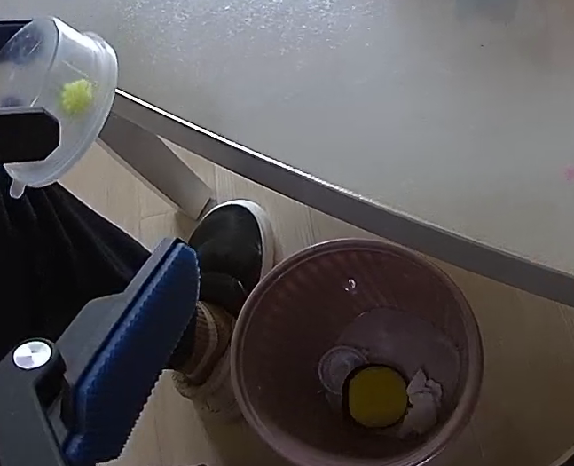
Is pixel (225, 391) or pixel (70, 105) the nearer one? Return JSON.
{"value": "pixel (70, 105)"}
How far into the scene is pixel (474, 28), counting from the camera in centimeters? Return JSON.
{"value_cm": 23.3}
What's the z-distance of pixel (485, 13) from the camera in centimeters? Return JSON.
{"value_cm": 23.3}
pixel (527, 231) or pixel (221, 250) nearer to camera
Return JSON.
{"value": "pixel (527, 231)"}
how far away is pixel (354, 438) from the camera in this shot
I need it in centimeters. Return JSON.
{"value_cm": 56.1}
What's the length of the vector from pixel (70, 105) to pixel (527, 231) in centimeters? Return JSON.
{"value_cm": 17.3}
I'd like to know the distance between pixel (354, 438) and pixel (474, 28). I need it in centimeters. Return JSON.
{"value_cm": 45.9}
